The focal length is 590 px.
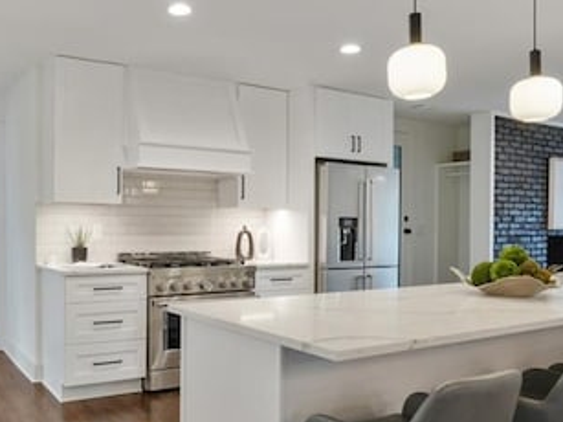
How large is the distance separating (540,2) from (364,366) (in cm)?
235

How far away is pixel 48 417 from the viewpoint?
3505mm

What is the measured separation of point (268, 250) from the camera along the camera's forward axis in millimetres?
5613

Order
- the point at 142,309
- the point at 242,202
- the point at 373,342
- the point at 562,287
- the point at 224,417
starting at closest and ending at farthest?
the point at 373,342, the point at 224,417, the point at 562,287, the point at 142,309, the point at 242,202

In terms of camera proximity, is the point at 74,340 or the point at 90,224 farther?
the point at 90,224

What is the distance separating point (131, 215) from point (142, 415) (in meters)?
1.79

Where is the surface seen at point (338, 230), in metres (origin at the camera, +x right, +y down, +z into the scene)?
(0.48, 0.17, 5.41)

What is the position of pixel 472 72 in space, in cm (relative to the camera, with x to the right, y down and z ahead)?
(146, -109, 495)

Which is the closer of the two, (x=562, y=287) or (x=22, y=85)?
(x=562, y=287)

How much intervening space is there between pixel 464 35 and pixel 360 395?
269 cm

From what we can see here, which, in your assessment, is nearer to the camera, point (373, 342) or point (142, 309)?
point (373, 342)

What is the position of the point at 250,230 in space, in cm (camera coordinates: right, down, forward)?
(-32, 18, 559)

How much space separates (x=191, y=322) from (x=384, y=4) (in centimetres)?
209

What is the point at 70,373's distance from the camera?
3.82m

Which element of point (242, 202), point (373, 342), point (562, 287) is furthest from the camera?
point (242, 202)

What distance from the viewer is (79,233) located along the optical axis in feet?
14.7

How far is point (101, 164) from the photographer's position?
4252 millimetres

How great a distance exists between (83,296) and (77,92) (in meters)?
1.49

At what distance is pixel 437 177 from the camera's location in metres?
7.55

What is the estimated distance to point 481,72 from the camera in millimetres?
4965

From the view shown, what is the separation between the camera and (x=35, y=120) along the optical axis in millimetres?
4270

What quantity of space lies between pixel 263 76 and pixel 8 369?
3.23 meters

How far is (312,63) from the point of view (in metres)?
4.59
